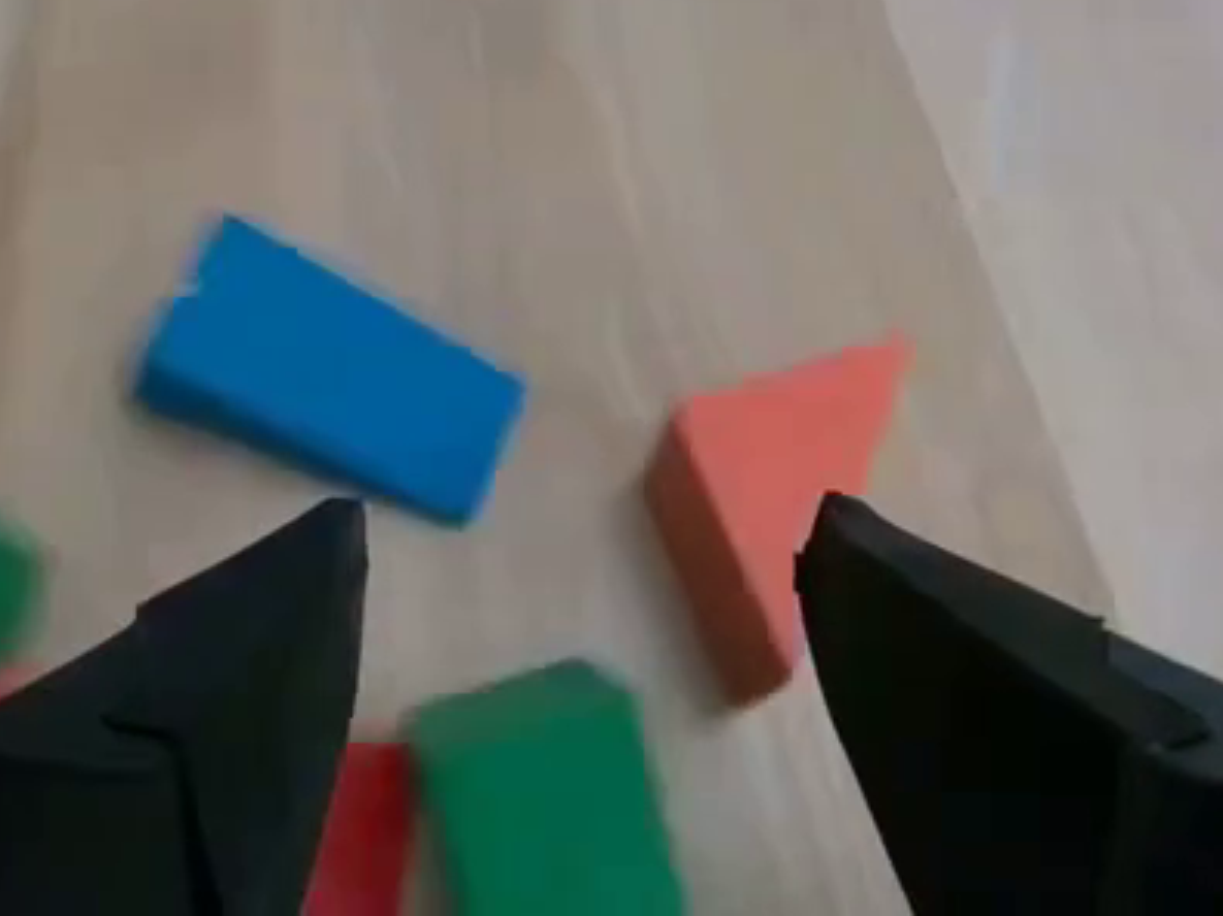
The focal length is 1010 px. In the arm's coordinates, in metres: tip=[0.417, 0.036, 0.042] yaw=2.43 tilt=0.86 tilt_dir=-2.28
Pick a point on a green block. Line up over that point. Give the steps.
Green block: pixel (546, 790)
Going straight down, the gripper lands at: (567, 647)
Offset right in the picture ≈ -0.005 m
Offset up in the picture ≈ -0.023 m
Picture right, in the arm's axes = (cos(yaw), sin(yaw)) = (cos(2.43), sin(2.43)) = (-0.757, 0.653)
Picture up, in the arm's axes = (-sin(yaw), cos(yaw)) = (-0.653, -0.757)
Move = offset right × picture right + offset up × picture up = -0.005 × (-0.757, 0.653) + (-0.023) × (-0.653, -0.757) = (0.019, 0.014) m
New position = tip + move = (0.417, 0.036) + (0.019, 0.014) = (0.436, 0.050) m
Length of the move = √(0.019² + 0.014²) = 0.024 m
Lined up before the move (within 0.02 m)? 0.024 ≥ 0.02, so no
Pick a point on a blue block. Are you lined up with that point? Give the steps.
Blue block: pixel (329, 372)
Going straight down, the gripper lands at: (567, 647)
Offset right in the picture ≈ -0.036 m
Offset up in the picture ≈ 0.036 m
Picture right, in the arm's axes = (cos(yaw), sin(yaw)) = (cos(2.43), sin(2.43)) = (-0.757, 0.653)
Picture up, in the arm's axes = (-sin(yaw), cos(yaw)) = (-0.653, -0.757)
Move = offset right × picture right + offset up × picture up = -0.036 × (-0.757, 0.653) + 0.036 × (-0.653, -0.757) = (0.004, -0.051) m
New position = tip + move = (0.417, 0.036) + (0.004, -0.051) = (0.421, -0.015) m
Length of the move = √(0.004² + (-0.051)²) = 0.051 m
Lined up (within 0.02 m)? 0.051 ≥ 0.02, so no
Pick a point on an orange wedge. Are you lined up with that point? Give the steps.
Orange wedge: pixel (772, 512)
Going straight down, the gripper lands at: (567, 647)
Offset right in the picture ≈ 0.029 m
Offset up in the picture ≈ 0.014 m
Picture right, in the arm's axes = (cos(yaw), sin(yaw)) = (cos(2.43), sin(2.43)) = (-0.757, 0.653)
Picture up, in the arm's axes = (-sin(yaw), cos(yaw)) = (-0.653, -0.757)
Move = offset right × picture right + offset up × picture up = 0.029 × (-0.757, 0.653) + 0.014 × (-0.653, -0.757) = (-0.031, 0.008) m
New position = tip + move = (0.417, 0.036) + (-0.031, 0.008) = (0.386, 0.044) m
Length of the move = √((-0.031)² + 0.008²) = 0.032 m
Lined up (within 0.02 m)? 0.032 ≥ 0.02, so no
